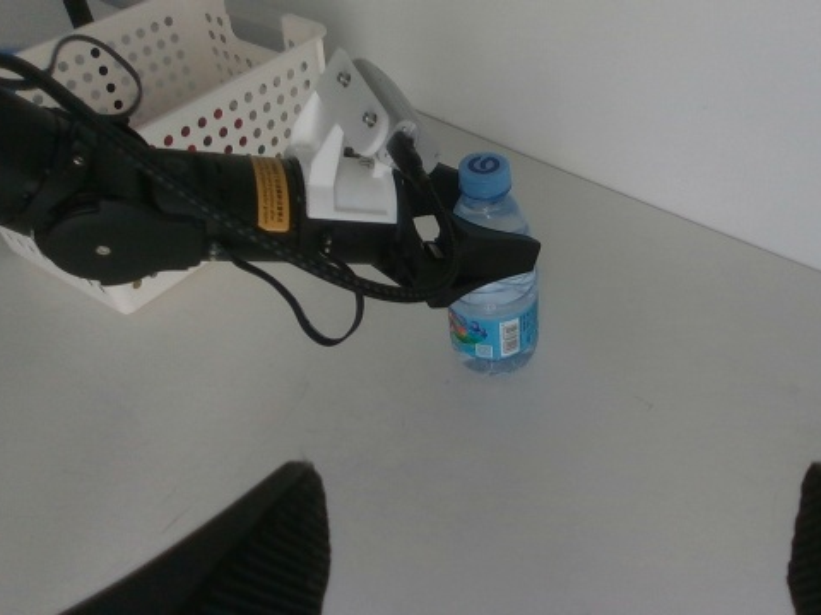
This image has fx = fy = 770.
The gripper's remaining advance to be level with the bottle at (495, 315) is 0.362 m.
The side offset from the fingertips to the blue cap at (483, 168) works out to 0.031 m left.
The side-to-side move that centers the gripper on the bottle at (495, 315) is 0.026 m left.
The approach-axis offset between the TCP and the blue cap at (483, 168) is 0.343 m.
